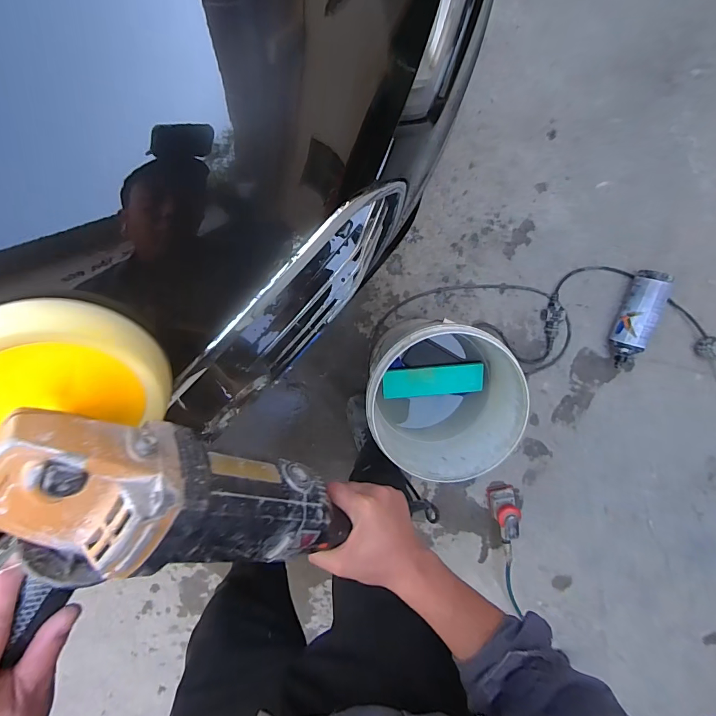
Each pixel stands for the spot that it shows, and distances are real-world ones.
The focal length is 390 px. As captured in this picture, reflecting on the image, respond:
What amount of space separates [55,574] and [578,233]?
127.9cm

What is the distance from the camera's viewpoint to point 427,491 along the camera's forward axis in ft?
4.16

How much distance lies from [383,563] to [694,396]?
4.388 feet

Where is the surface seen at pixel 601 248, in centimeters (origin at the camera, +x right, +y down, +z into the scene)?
(69.0, -31.0, 111.5)

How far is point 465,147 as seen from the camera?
41.48 inches

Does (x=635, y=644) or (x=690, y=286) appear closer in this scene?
(x=690, y=286)

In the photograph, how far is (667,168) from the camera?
106.4cm

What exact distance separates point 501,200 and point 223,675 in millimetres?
1198

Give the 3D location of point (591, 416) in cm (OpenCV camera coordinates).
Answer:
(73.1, 18.4, 123.4)

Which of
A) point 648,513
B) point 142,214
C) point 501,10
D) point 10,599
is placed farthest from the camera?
point 648,513

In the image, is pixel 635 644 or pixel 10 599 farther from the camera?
pixel 635 644

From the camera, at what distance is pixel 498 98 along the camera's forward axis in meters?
1.02

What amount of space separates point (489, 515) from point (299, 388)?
0.75 metres

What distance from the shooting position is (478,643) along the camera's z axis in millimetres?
387

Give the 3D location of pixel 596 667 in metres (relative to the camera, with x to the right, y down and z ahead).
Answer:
(0.852, 1.107, 1.407)

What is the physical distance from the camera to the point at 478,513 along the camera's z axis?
1309 mm

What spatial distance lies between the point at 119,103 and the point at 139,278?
815mm

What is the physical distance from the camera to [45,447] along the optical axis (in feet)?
0.75

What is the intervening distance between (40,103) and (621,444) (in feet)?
6.29

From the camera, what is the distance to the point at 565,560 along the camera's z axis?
1.39 m

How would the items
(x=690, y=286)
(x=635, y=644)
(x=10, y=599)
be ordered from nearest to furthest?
(x=10, y=599) → (x=690, y=286) → (x=635, y=644)

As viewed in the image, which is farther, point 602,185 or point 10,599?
point 602,185

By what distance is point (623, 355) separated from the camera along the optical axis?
1.16 m
